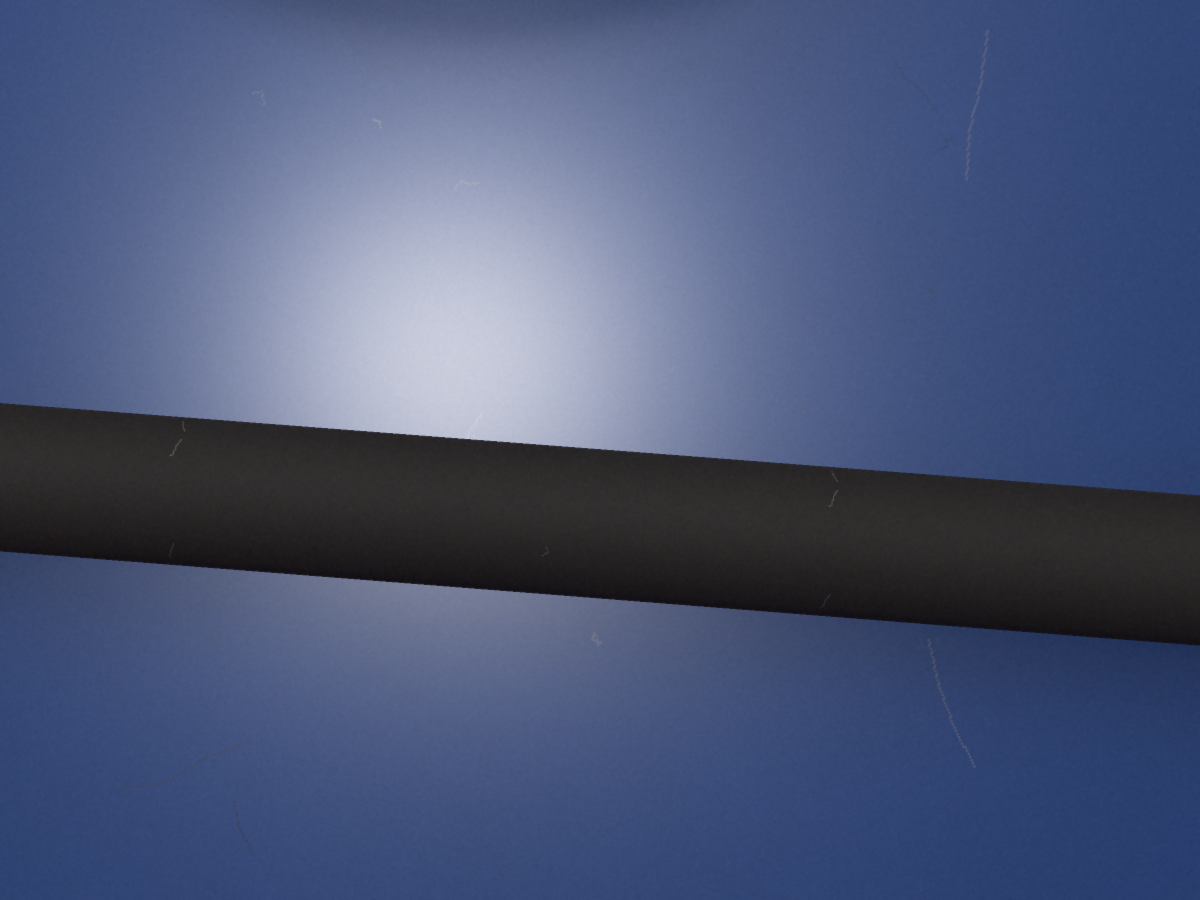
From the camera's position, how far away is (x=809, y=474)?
0.41 metres

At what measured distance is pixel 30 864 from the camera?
0.43 m

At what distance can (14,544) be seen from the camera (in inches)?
16.45

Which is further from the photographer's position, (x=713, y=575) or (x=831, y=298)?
(x=831, y=298)

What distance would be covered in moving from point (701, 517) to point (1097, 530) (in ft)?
0.21

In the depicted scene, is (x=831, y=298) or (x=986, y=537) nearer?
(x=986, y=537)

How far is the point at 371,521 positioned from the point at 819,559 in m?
0.07

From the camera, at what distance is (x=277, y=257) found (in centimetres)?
44.0

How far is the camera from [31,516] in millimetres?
413

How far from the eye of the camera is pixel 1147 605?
0.41m

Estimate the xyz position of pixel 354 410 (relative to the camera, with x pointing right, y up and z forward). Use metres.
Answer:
(-0.043, 0.007, 0.437)

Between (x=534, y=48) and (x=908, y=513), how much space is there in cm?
10.7

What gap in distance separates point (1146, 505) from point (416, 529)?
4.70 inches

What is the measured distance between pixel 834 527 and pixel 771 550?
0.01 m

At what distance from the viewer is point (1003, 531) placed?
408mm

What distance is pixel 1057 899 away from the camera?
427 mm

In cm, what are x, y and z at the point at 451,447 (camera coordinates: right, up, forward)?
(-2.5, 0.0, 41.6)

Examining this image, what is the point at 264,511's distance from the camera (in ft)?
1.35

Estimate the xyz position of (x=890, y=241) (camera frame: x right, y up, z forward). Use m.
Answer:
(0.051, 0.036, 0.438)

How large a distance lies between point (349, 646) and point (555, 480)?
2.01 inches
